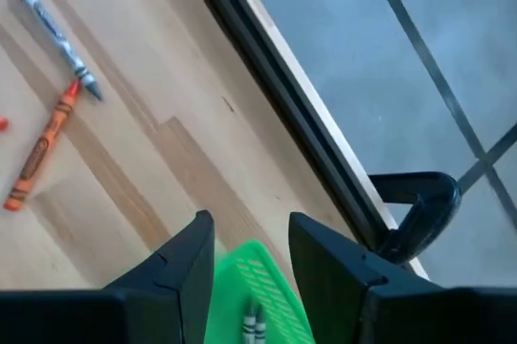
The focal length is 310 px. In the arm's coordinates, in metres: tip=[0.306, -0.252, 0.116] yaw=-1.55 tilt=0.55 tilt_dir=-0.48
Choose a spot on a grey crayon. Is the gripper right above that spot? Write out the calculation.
Grey crayon: at (250, 327)
Spot straight below the gripper: (194, 216)
Offset right in the image: about 0.042 m
Offset up in the image: about -0.081 m
Image right, in the arm's axes = (cos(yaw), sin(yaw)) = (cos(-1.55), sin(-1.55)) = (0.021, -1.000)
Image up, in the arm's axes = (-sin(yaw), cos(yaw)) = (1.000, 0.021)
Move = offset right * image right + offset up * image up = 0.042 * (0.021, -1.000) + (-0.081) * (1.000, 0.021) = (-0.080, -0.044) m
New position = tip + move = (0.306, -0.252) + (-0.080, -0.044) = (0.226, -0.296) m
Length of the move = sqrt((-0.080)^2 + (-0.044)^2) = 0.091 m
Lined up (within 0.02 m)? 0.091 >= 0.02, so no
